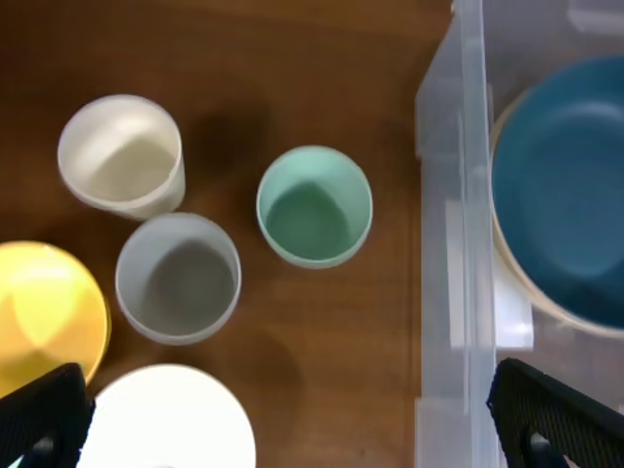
gripper centering move for the container located at (515, 39) (cm; positive means right and up):
21.7, 6.4
